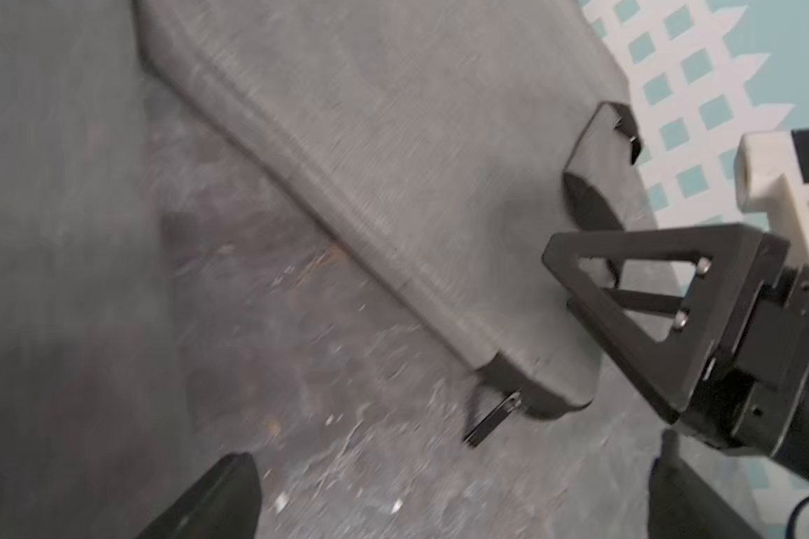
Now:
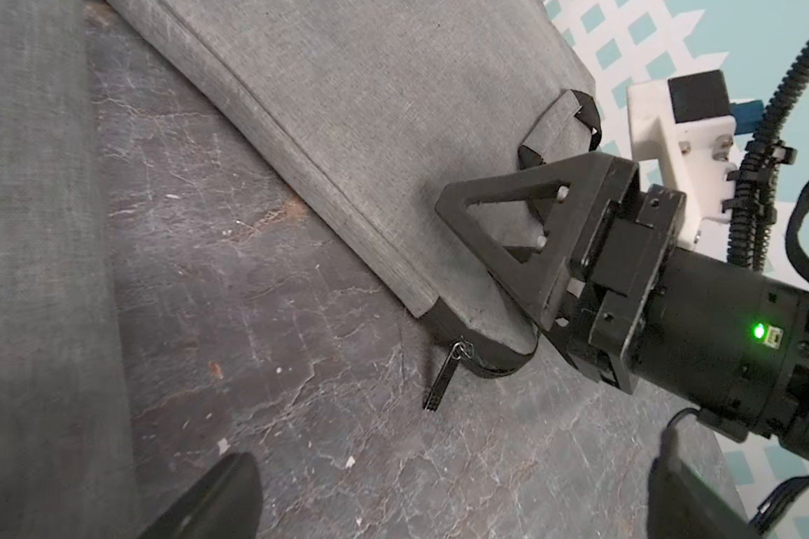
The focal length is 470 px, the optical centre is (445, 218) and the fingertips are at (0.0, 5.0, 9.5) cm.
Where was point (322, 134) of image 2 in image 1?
[381, 197]
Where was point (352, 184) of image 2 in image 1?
[411, 247]
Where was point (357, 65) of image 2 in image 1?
[407, 114]
